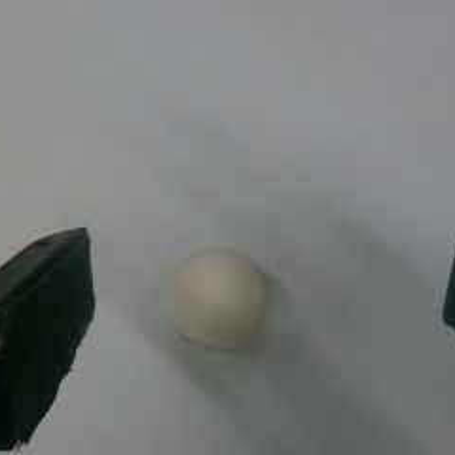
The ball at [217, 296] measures 40 millimetres across.
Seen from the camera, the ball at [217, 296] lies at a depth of 152 millimetres.
